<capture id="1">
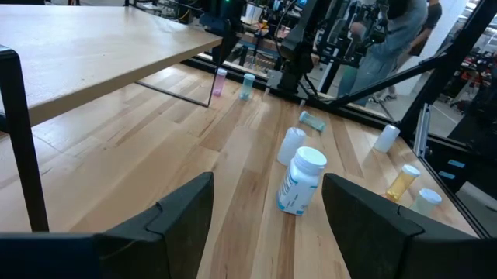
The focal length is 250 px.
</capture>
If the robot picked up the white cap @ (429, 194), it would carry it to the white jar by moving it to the left in the frame.
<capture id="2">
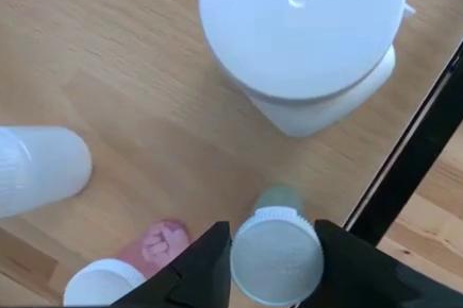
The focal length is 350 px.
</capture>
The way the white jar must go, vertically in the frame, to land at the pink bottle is down.
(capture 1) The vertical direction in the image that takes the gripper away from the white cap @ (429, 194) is up.
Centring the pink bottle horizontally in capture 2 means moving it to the right.
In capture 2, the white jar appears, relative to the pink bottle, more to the right.
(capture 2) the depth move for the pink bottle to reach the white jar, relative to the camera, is closer
